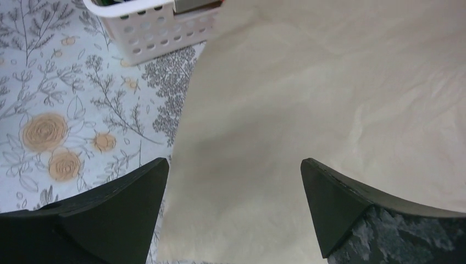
<question>Want the paper at (329, 79) farther from the image centre? Push it from which side, right or left?
A) right
B) left</question>
<answer>B</answer>
<question>From the point of view of a person staring straight into this camera, is the white basket at (149, 32) toward their left or right?
A) right
B) left</question>
<answer>A</answer>
